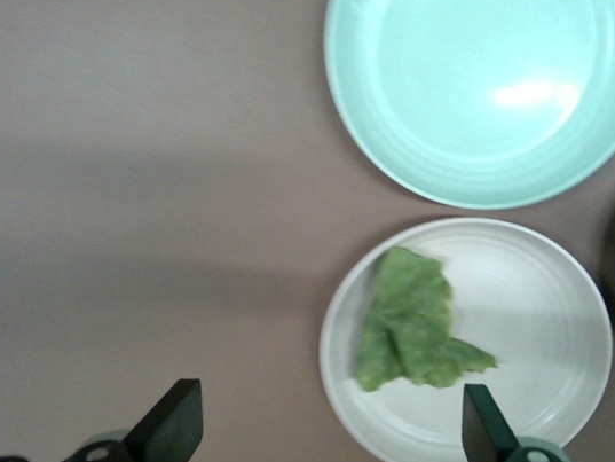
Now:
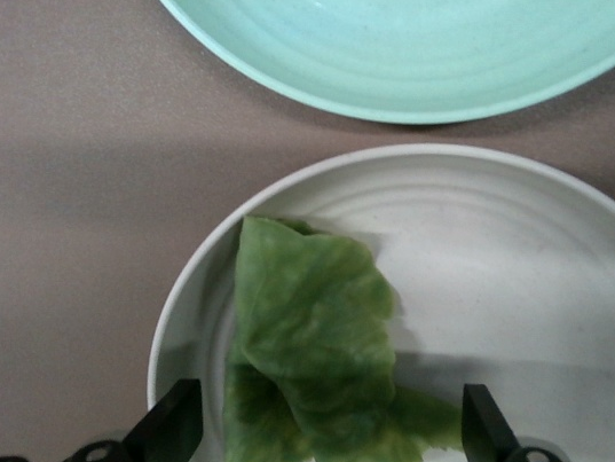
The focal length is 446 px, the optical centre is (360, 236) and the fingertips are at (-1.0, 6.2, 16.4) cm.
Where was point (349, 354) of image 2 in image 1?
[429, 318]
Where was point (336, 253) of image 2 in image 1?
[429, 266]
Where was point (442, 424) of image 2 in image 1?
[473, 357]
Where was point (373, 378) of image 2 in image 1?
[440, 331]
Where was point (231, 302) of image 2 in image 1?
[374, 288]
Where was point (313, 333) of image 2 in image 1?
[412, 306]
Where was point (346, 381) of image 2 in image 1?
[426, 331]
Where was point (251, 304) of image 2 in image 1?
[386, 290]
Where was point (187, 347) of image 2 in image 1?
[346, 311]
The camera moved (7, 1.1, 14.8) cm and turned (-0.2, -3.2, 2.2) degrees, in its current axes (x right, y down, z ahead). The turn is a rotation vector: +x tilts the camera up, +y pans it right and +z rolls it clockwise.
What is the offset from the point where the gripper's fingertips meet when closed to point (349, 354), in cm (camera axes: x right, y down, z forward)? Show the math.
Match in image 1: (429, 318)
Lens distortion: small
Corrected for the turn = (429, 318) rotated by (0.2, 3.2, -2.2) degrees = (458, 314)
Parallax in x = 458 - 349 = 109 px
Pixels from centre = 458 - 360 = 98 px
Depth = (focal length * move right - pixels from centre * move ahead) / parallax = (446 * 7 - 98 * 14.8) / 109 = (3122 - 1450.4) / 109 = 1671.6 / 109 = 15.3 cm
Right of the camera = (x - centre x) * depth / focal length = (349 - 360) * 15.3 / 446 = -0.4 cm
Down from the camera = (y - centre y) * depth / focal length = (354 - 236) * 15.3 / 446 = 4.0 cm
From the fingertips = (right, down, depth) - fingertips = (-0.4, 4.0, 15.3) - (-1.0, 6.2, 16.4) = (0.6, -2.2, -1.1) cm
Between the fingers? no
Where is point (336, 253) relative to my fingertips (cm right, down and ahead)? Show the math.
Match in image 1: (429, 266)
Lens distortion: small
Corrected for the turn = (429, 266) rotated by (0.2, 3.2, -2.2) degrees = (456, 262)
Parallax in x = 456 - 336 = 120 px
Pixels from centre = 456 - 360 = 96 px
Depth = (focal length * move right - pixels from centre * move ahead) / parallax = (446 * 7 - 96 * 14.8) / 120 = (3122 - 1420.8) / 120 = 1701.2 / 120 = 14.2 cm
Right of the camera = (x - centre x) * depth / focal length = (336 - 360) * 14.2 / 446 = -0.8 cm
Down from the camera = (y - centre y) * depth / focal length = (253 - 236) * 14.2 / 446 = 0.5 cm
From the fingertips = (right, down, depth) - fingertips = (-0.8, 0.5, 14.2) - (-1.0, 6.2, 16.4) = (0.2, -5.7, -2.2) cm
Between the fingers? no
